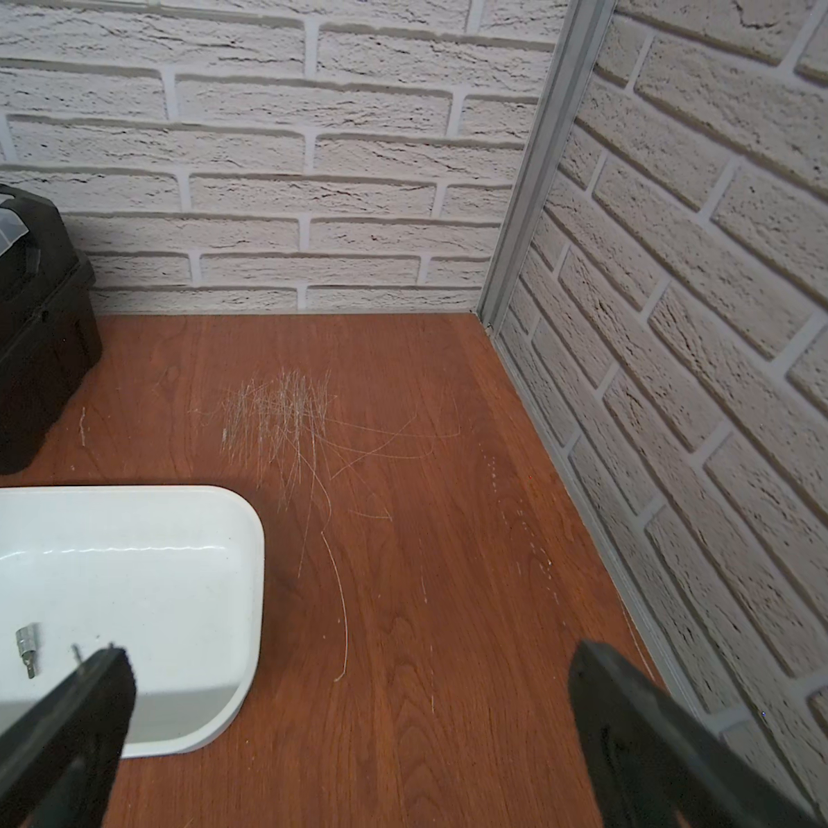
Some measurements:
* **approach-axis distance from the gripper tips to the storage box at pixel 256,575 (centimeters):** 18
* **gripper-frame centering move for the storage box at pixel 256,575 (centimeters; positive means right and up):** (-7, -15)
